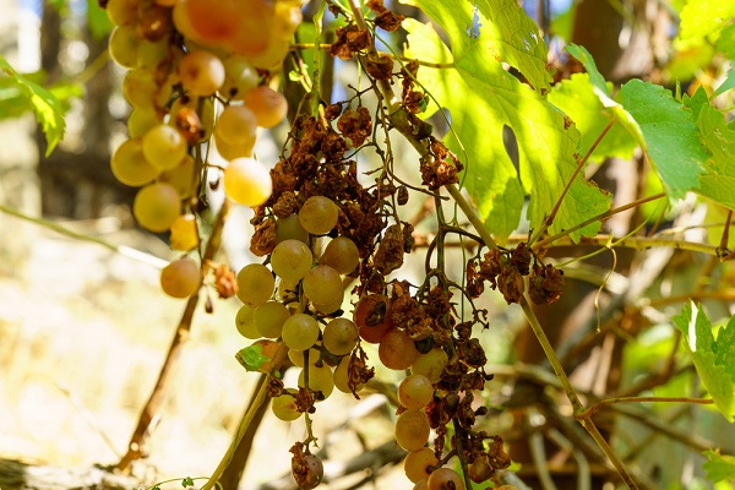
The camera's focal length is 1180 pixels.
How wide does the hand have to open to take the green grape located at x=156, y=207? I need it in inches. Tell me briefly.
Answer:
About 0.6 inches, judging by the image.
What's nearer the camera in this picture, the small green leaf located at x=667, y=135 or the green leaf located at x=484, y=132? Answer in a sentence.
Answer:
The small green leaf is in front.
